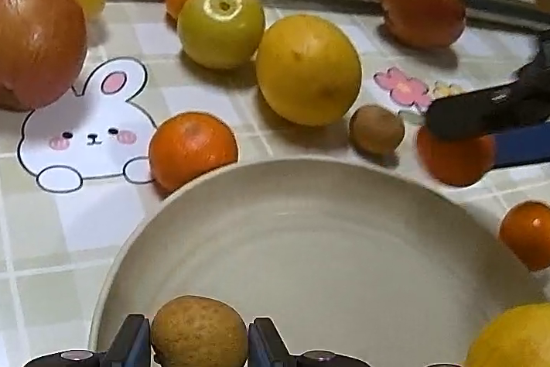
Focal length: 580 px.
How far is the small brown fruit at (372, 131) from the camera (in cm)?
30.5
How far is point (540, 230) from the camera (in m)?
0.246
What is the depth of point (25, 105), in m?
0.252
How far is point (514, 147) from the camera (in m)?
0.240
